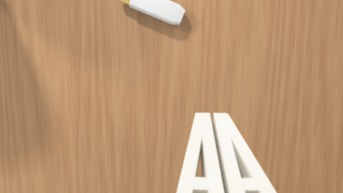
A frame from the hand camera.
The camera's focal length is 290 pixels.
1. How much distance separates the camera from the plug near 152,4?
The camera is 21.9 centimeters from the plug near 152,4.
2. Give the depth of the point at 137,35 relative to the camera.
The camera is 23.1 centimeters from the point at 137,35.
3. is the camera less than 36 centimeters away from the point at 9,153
Yes.
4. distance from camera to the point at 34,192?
25.1 centimeters or so.
